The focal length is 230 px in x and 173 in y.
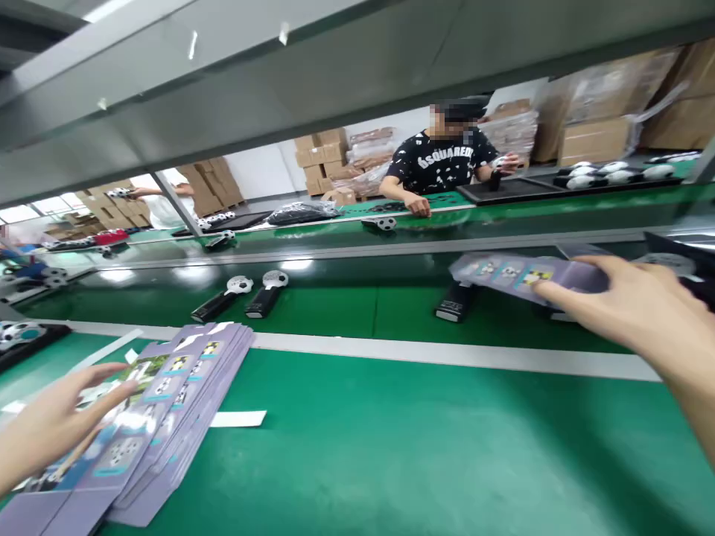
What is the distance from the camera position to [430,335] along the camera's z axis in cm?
40.7

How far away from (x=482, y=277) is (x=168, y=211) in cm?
213.3

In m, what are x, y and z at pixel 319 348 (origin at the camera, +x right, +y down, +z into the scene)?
(-0.061, 0.170, 0.367)

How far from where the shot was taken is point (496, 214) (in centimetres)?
125.7

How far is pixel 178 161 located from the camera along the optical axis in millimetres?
971

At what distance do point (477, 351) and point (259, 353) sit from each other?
12.85 inches

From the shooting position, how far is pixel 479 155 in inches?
50.90

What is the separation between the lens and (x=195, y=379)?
314 millimetres

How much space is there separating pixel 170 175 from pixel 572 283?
2142 millimetres

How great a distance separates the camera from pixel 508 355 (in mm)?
328

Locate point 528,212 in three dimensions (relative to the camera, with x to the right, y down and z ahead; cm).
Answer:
(74.1, -32.7, 113.9)

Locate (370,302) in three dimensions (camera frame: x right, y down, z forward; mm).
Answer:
(23, 93, 484)

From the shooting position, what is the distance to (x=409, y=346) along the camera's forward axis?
356mm

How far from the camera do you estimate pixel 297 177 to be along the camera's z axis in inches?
226.02

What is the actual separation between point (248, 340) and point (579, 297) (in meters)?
0.44

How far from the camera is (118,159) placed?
3.322 feet

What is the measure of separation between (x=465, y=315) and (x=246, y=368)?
0.38 metres
